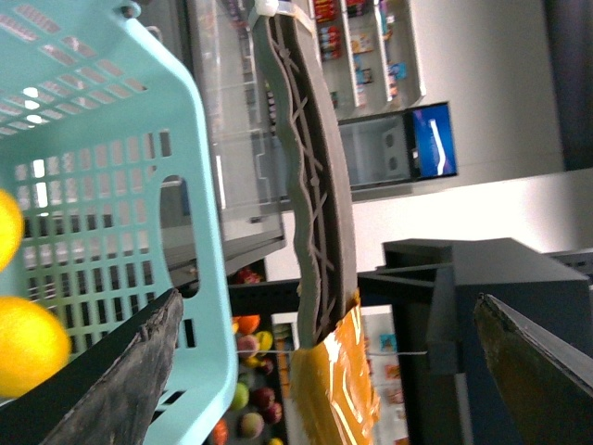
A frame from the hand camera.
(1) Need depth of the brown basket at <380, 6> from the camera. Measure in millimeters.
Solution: I can't find the brown basket in this picture.
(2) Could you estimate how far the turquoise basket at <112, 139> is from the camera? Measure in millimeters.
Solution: From where the picture was taken, the turquoise basket at <112, 139> is about 331 mm away.
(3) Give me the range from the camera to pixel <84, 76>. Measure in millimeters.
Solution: Along the camera's viewing axis, pixel <84, 76> is 265 mm out.
